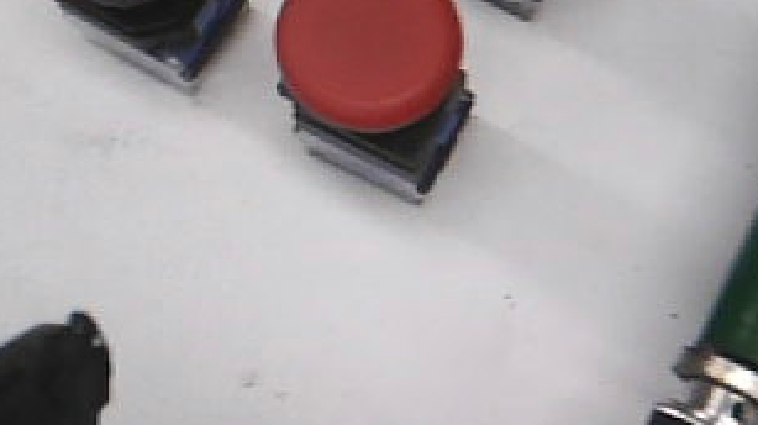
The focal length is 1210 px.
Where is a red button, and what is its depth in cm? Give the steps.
Location: (371, 25)
Opposite edges: (275, 43), (462, 43)
Size in the image = 462 - 275 = 187 px
Actual size: about 3.8 cm
Depth = focal length * actual size / size in the image = 1210 * 3.8 / 187 = 24.6 cm
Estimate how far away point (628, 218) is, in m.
0.31
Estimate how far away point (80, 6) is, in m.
0.28
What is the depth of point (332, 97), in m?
0.24
